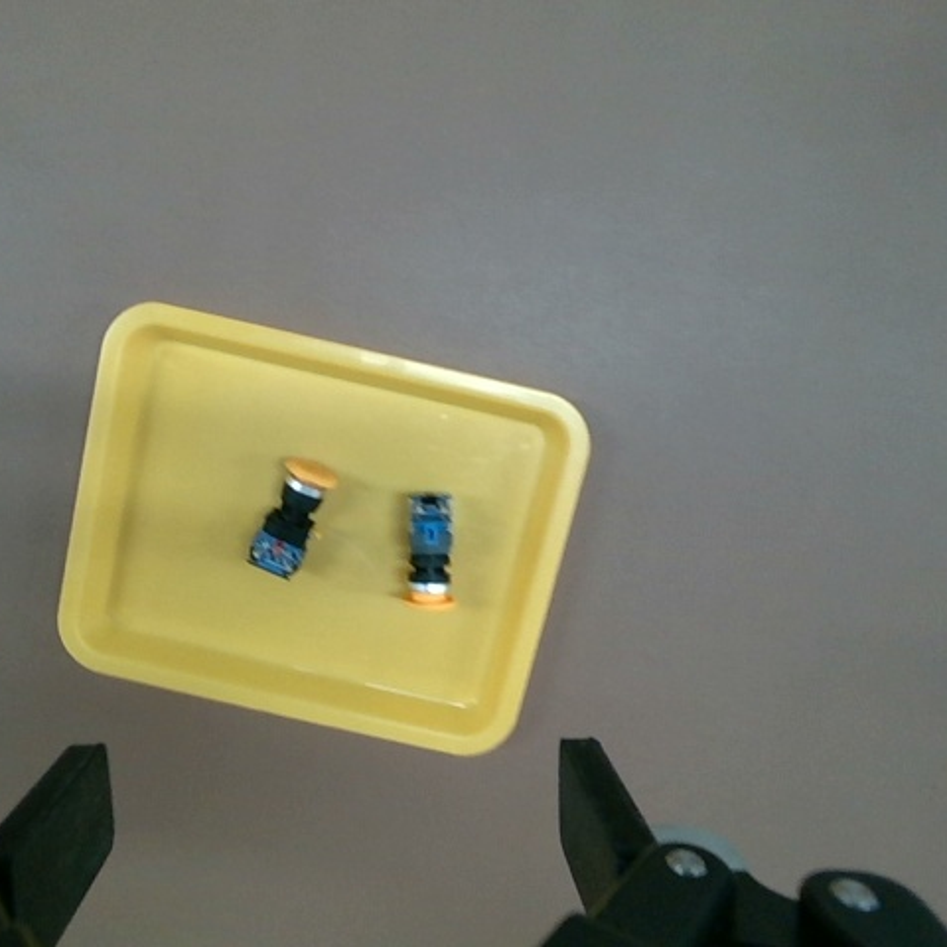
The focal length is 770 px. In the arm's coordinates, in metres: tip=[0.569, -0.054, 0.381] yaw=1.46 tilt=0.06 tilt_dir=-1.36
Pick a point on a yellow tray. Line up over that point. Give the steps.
Yellow tray: pixel (208, 399)
Spot straight below the gripper: (395, 488)
Error right in the image ≈ -0.130 m
Error up in the image ≈ 0.065 m
Image right, in the arm's axes = (cos(yaw), sin(yaw)) = (cos(1.46), sin(1.46)) = (0.111, 0.994)
Image up, in the arm's axes = (-sin(yaw), cos(yaw)) = (-0.994, 0.111)
Move = error right · image right + error up · image up = -0.130 · (0.111, 0.994) + 0.065 · (-0.994, 0.111) = (-0.079, -0.122) m
New position = tip + move = (0.569, -0.054) + (-0.079, -0.122) = (0.490, -0.176) m
Distance to move = √((-0.079)² + (-0.122)²) = 0.145 m
Lined up before the move (within 0.02 m)? 0.145 ≥ 0.02, so no
